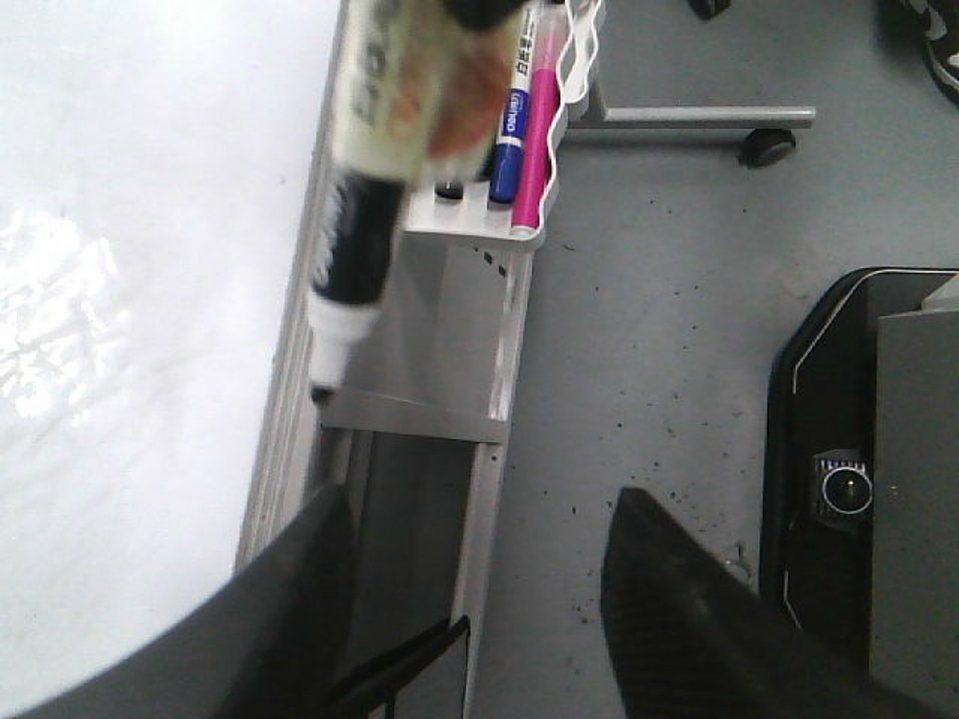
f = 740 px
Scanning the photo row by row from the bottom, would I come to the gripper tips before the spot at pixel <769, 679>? no
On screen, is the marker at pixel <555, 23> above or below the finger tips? above
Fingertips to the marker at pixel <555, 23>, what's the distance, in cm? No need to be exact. about 37cm
